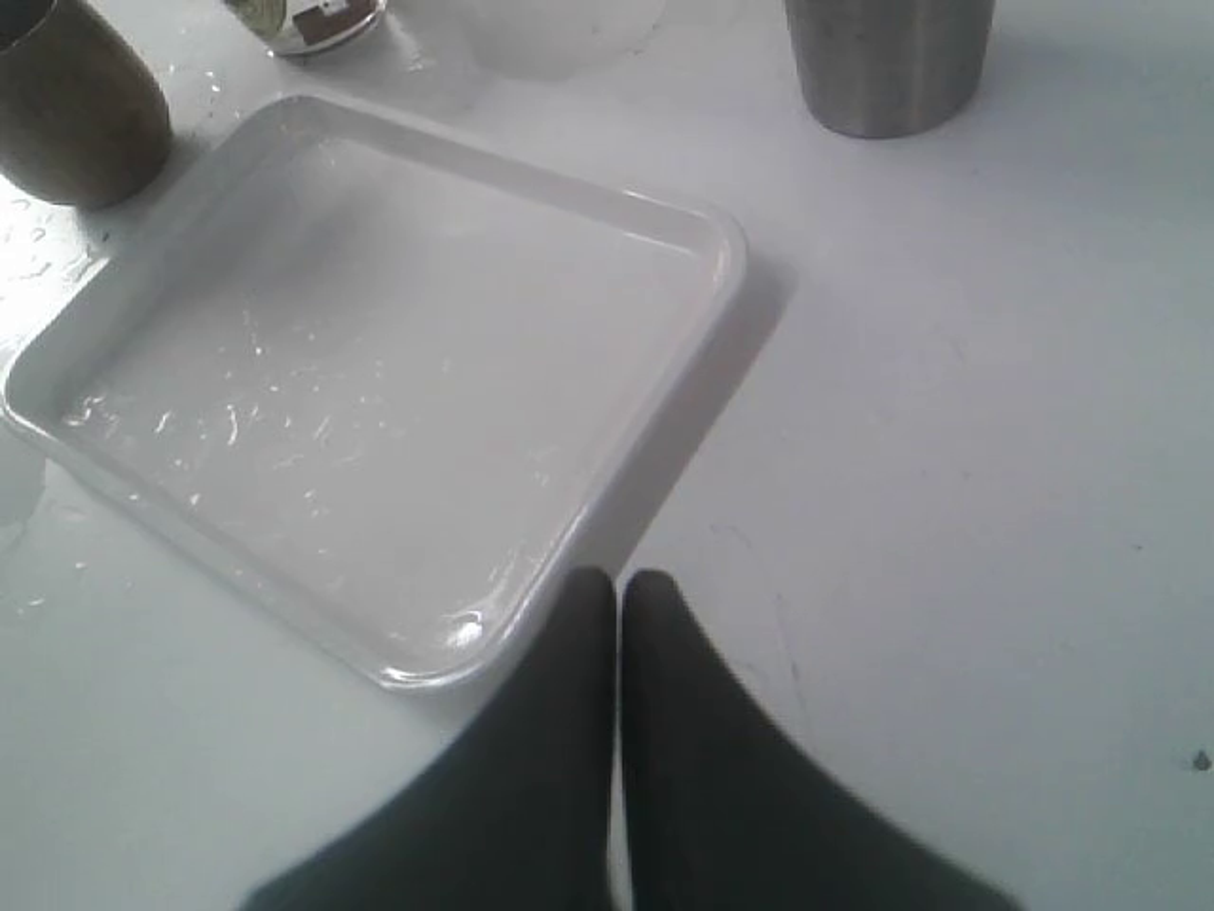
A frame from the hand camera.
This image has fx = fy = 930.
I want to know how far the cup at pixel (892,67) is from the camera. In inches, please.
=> Around 11.7 inches
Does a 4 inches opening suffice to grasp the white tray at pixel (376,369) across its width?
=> No
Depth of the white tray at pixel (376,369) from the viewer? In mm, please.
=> Around 325 millimetres
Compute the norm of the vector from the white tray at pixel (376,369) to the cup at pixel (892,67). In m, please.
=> Around 0.196 metres
